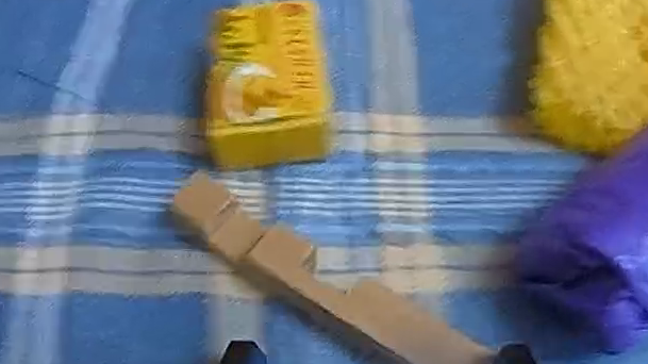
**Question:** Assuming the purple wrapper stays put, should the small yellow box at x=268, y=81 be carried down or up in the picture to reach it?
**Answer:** down

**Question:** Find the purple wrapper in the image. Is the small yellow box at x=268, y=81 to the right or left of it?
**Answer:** left

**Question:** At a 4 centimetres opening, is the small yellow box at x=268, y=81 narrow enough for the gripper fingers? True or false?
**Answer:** true

